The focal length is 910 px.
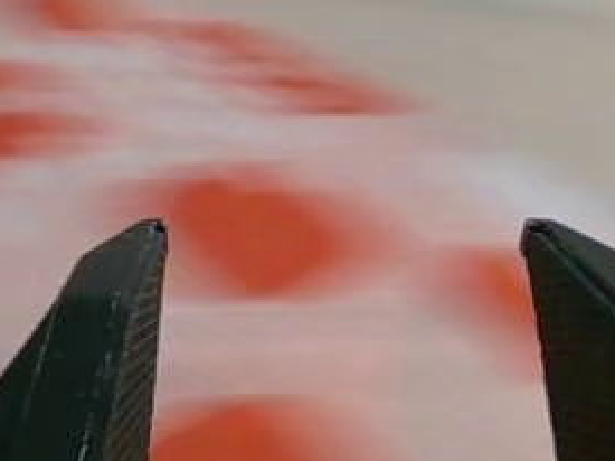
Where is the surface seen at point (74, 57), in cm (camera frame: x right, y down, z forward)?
(-7.2, -5.3, 27.2)

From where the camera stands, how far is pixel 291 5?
75.7 cm

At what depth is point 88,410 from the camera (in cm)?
7.7

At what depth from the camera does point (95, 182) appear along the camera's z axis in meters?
0.22

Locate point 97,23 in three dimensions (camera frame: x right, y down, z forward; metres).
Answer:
(-0.071, -0.069, 0.295)

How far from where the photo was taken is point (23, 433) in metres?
0.07

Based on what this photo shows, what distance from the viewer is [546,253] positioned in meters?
0.11

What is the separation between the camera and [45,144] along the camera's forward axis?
0.23m

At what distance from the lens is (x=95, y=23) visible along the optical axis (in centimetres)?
29.5

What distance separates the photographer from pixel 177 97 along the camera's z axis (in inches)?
10.23

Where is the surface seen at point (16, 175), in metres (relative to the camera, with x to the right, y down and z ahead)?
(-0.071, -0.013, 0.217)

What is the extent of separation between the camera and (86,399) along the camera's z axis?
0.256ft
